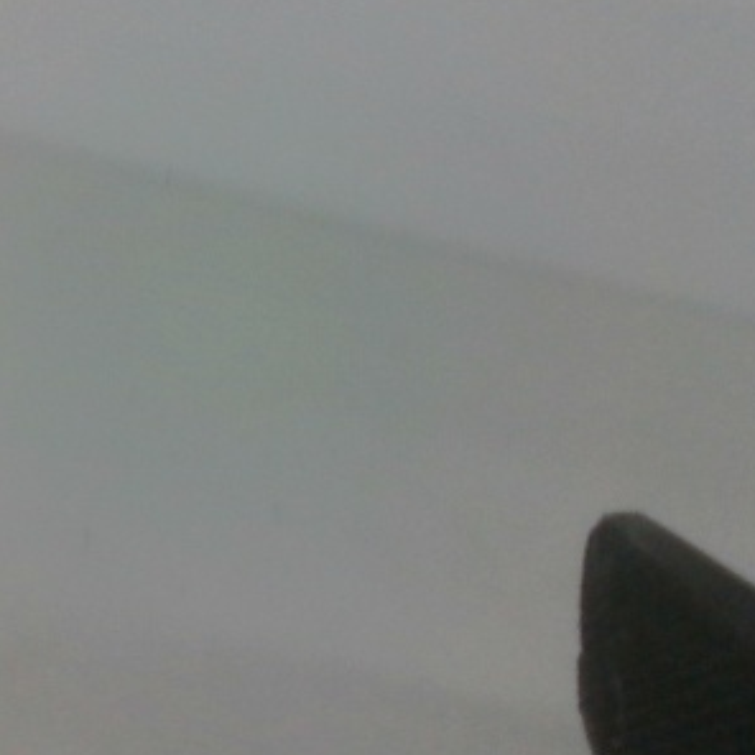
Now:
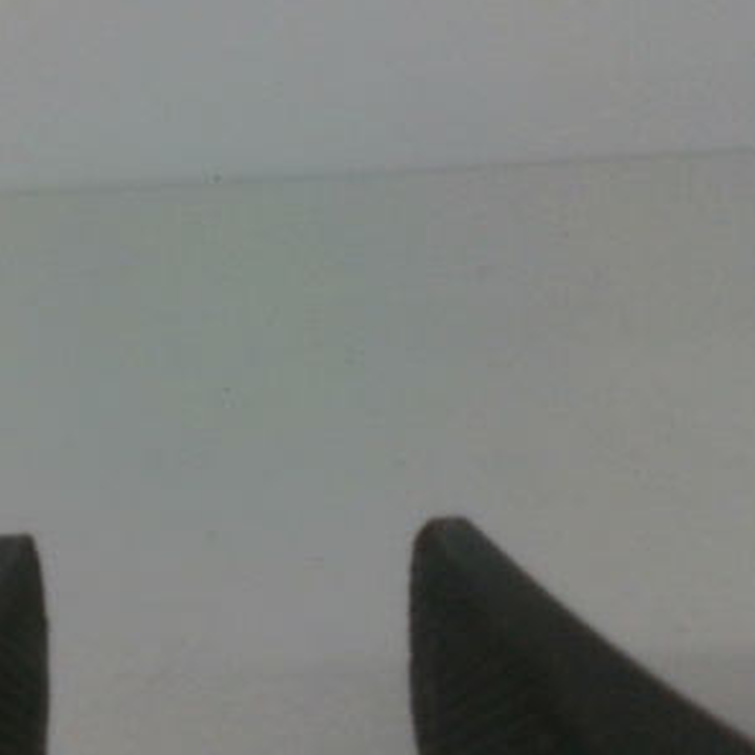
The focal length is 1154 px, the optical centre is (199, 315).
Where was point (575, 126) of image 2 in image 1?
[515, 227]
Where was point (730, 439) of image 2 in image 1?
[581, 566]
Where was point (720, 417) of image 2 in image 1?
[577, 542]
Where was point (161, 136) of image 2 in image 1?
[130, 120]
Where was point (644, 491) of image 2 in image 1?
[494, 594]
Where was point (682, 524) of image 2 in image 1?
[520, 635]
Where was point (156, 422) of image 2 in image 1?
[58, 403]
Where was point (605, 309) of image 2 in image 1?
[500, 411]
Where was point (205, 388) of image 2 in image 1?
[112, 383]
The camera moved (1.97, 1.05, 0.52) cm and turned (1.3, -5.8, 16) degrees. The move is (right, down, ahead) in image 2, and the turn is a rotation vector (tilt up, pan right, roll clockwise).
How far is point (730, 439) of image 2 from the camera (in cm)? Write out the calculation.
In image 1: (581, 566)
Lens distortion: small
Without the rotation = (581, 566) rotated by (-1.3, 5.8, -16) degrees = (778, 467)
Disparity in x = 778 − 730 = 48 px
Pixels from centre = 778 − 199 = 579 px
Depth = (focal length × move right − pixels from centre × move ahead) / disparity = (1154 × 1.97 − 579 × 0.52) / 48 = (2273.38 − 301.08) / 48 = 1972.3 / 48 = 41.1 cm
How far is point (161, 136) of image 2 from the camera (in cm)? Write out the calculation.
In image 1: (130, 120)
Lens distortion: small
Without the rotation = (130, 120) rotated by (-1.3, 5.8, -16) degrees = (198, 157)
Disparity in x = 198 − 161 = 37 px
Pixels from centre = 198 − 199 = -1 px
Depth = (focal length × move right − pixels from centre × move ahead) / disparity = (1154 × 1.97 − (-1) × 0.52) / 37 = (2273.38 − (-0.52)) / 37 = 2273.9 / 37 = 61.5 cm
